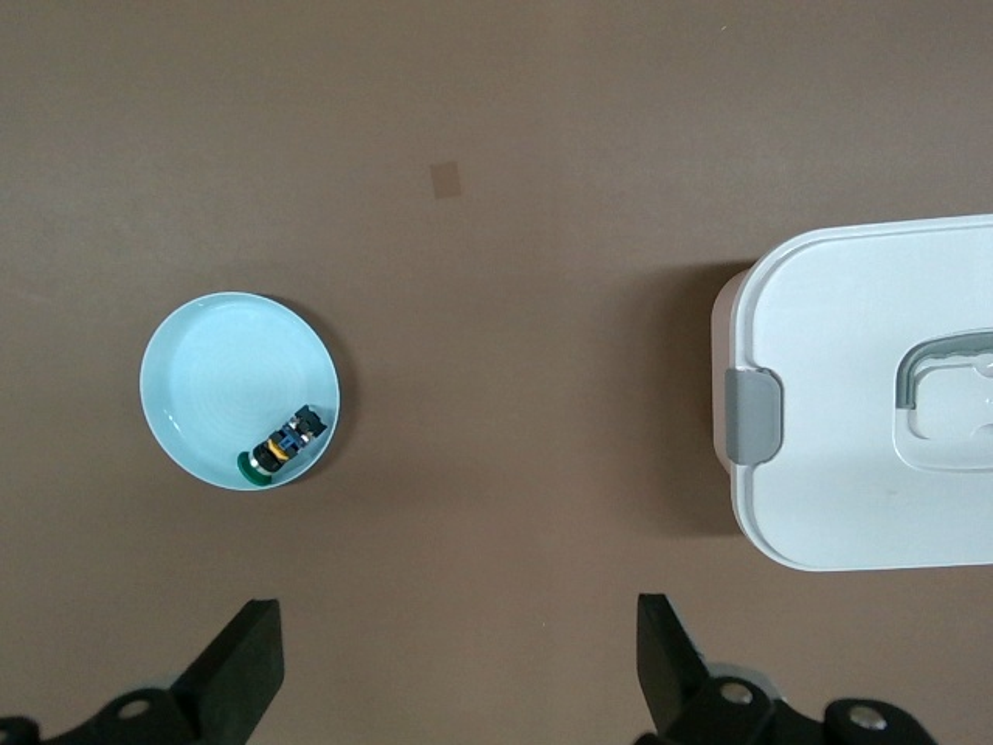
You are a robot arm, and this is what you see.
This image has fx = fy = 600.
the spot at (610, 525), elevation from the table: 0 mm
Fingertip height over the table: 398 mm
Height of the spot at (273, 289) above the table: 0 mm
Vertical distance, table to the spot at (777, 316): 148 mm
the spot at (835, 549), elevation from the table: 145 mm
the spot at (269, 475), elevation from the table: 22 mm
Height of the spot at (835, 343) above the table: 147 mm
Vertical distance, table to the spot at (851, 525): 145 mm
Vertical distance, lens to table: 549 mm
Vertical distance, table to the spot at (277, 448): 40 mm
